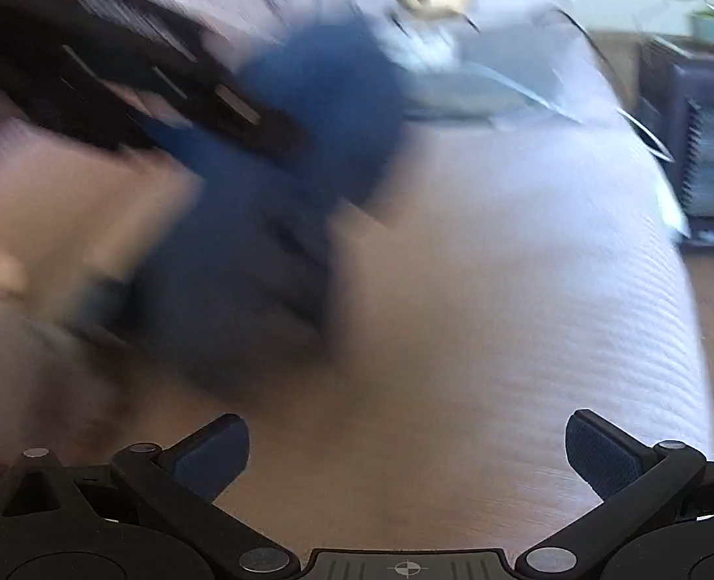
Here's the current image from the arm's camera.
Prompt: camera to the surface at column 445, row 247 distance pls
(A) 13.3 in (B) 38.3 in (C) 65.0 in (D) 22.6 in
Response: A

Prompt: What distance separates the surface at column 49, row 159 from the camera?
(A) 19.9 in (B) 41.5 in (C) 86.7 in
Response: A

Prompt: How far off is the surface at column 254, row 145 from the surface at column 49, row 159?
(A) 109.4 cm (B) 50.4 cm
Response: B

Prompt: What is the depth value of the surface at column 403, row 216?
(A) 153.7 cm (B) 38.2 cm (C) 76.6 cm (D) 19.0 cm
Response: B

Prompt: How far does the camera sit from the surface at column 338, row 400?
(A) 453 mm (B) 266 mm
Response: B

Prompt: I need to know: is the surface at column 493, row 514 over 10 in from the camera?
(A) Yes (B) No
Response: B

